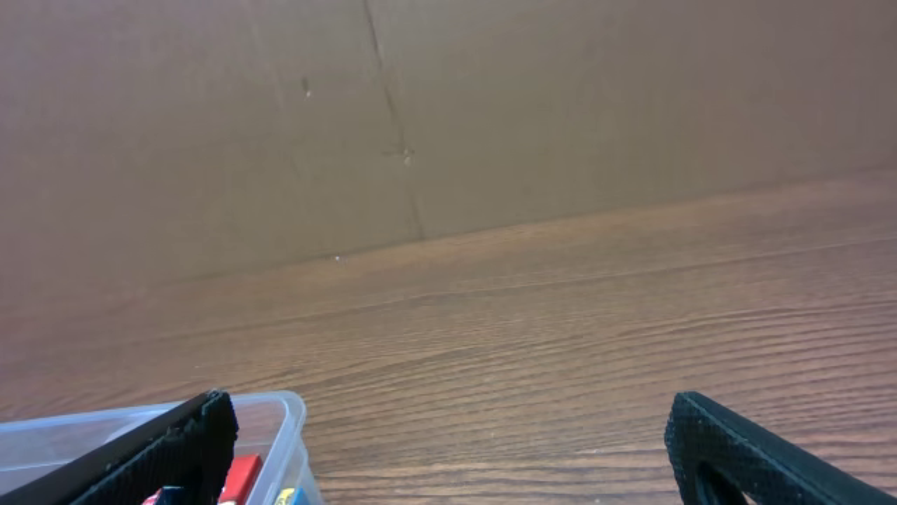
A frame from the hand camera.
EE-frame delta to the container at [42, 442] (cm; use signs: + is right and up and forward) ... [-24.5, -14.9, 12.8]
